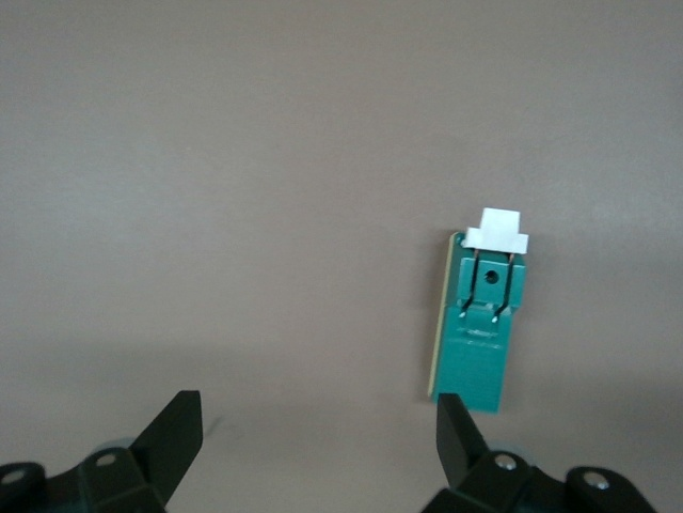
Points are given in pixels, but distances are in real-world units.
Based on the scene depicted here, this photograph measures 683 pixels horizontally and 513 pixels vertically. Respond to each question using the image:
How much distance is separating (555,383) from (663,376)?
0.252 feet

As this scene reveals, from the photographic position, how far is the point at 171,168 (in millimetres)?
331

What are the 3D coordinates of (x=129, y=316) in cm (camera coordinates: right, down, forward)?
(-17.1, 4.4, 32.6)

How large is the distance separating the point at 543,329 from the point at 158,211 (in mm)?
312

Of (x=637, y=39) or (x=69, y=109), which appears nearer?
(x=637, y=39)

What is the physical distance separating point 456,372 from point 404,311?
2.34 inches

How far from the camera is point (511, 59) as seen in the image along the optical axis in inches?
12.57

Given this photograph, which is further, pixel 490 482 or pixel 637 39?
pixel 637 39

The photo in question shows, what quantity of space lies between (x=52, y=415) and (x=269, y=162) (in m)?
0.26

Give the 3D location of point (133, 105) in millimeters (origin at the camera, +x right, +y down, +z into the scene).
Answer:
(-173, -127, 336)

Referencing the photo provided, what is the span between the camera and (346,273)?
0.32 m

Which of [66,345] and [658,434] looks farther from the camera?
[66,345]

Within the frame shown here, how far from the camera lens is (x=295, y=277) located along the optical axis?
320 millimetres

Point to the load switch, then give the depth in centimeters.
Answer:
(480,332), 27.5 centimeters

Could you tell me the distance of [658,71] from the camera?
31.2 cm

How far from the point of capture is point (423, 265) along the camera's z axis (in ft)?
1.03

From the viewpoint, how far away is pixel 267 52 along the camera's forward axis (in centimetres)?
33.1

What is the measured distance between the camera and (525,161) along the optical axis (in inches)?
12.37
